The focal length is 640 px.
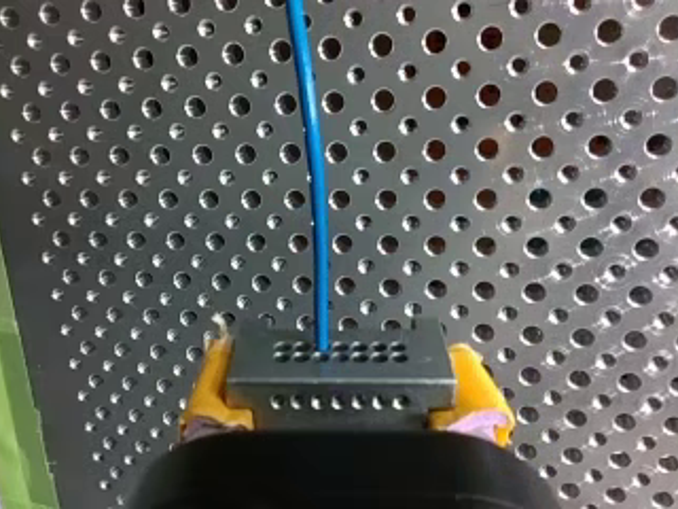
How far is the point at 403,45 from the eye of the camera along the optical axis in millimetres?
244

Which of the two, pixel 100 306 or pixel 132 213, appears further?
pixel 100 306

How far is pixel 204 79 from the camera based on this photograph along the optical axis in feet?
0.873

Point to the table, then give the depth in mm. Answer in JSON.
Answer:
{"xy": [566, 213], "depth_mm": 254}

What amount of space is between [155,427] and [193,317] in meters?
0.074

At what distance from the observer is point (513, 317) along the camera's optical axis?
0.904 ft

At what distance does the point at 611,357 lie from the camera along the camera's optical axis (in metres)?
0.273

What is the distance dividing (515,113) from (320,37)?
8.0cm

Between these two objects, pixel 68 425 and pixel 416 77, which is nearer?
pixel 416 77

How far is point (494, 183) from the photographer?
10.04 inches

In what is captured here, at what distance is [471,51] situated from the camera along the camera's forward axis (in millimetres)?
240

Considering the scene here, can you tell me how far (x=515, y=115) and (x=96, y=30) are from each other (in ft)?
0.574

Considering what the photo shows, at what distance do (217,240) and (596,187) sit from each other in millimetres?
164

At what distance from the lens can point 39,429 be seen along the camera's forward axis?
36.3 centimetres

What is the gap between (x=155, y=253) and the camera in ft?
0.990

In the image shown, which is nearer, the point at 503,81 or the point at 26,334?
the point at 503,81

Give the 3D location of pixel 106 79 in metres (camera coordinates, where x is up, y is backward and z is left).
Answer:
(0.075, -0.275, 0.099)

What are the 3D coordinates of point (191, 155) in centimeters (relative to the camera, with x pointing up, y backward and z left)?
(4.3, -28.0, 6.4)

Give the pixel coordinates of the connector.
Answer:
[342,367]
